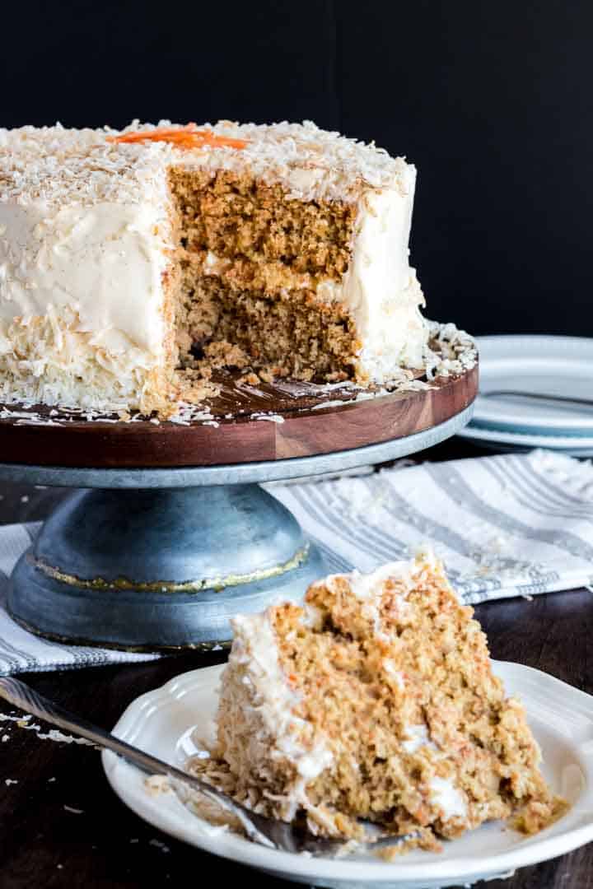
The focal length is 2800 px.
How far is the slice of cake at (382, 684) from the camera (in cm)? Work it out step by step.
Edge pixels: (203, 765), (542, 767)
True size ≈ 14.9 cm
Size in the image = √((542 − 203)² + (767 − 765)²) = 339 px
Depth = focal length × true size ÷ size in the image = 2800 × 14.9 ÷ 339 = 123.1 cm
